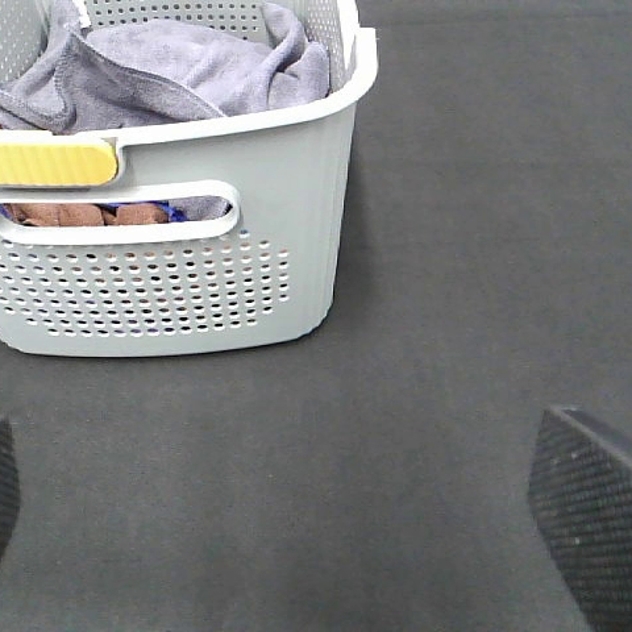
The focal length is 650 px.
For the basket seen at (x=157, y=283) to line up with the gripper, a person would need to move it in this view to the right.
Best lateral move for the gripper to line up with the brown cloth seen at (x=73, y=215): left.
